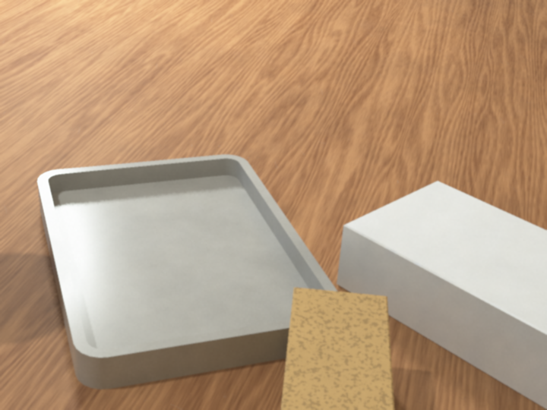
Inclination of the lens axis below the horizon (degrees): 29°
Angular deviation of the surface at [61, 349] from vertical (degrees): 90°
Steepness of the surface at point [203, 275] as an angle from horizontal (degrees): 0°
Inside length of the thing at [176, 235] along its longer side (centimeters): 18.3 centimeters
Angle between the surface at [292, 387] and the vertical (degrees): 90°
